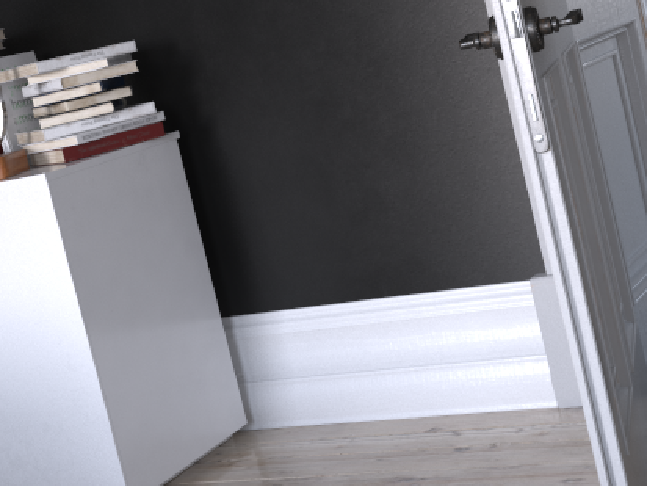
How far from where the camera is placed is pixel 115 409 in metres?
3.47

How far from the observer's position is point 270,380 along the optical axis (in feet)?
13.0

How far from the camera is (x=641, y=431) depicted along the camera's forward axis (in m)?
2.91

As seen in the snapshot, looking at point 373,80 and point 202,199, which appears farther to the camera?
point 202,199

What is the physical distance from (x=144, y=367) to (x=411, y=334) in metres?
0.70

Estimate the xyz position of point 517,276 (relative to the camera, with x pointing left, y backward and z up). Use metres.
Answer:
(-0.50, -3.55, -0.08)

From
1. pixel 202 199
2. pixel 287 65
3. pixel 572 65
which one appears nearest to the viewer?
pixel 572 65

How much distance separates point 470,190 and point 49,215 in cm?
105

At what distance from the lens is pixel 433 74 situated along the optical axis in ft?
11.5

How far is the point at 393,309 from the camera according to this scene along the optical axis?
3.73m

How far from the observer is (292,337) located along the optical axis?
3902 mm

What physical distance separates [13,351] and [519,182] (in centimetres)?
134

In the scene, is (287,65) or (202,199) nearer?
(287,65)

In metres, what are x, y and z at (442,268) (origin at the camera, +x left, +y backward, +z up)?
(-0.31, -3.65, -0.07)

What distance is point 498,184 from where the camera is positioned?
351cm

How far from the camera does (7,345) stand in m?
3.54

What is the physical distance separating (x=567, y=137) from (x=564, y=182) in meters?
0.37

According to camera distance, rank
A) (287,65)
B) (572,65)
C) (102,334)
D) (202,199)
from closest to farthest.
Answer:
1. (572,65)
2. (102,334)
3. (287,65)
4. (202,199)

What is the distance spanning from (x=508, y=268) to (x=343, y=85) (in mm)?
645

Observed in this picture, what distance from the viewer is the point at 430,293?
368 centimetres

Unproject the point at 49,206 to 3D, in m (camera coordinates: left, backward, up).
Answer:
(0.66, -3.36, 0.09)

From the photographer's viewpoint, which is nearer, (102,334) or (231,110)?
(102,334)

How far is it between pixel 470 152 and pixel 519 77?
3.97 ft
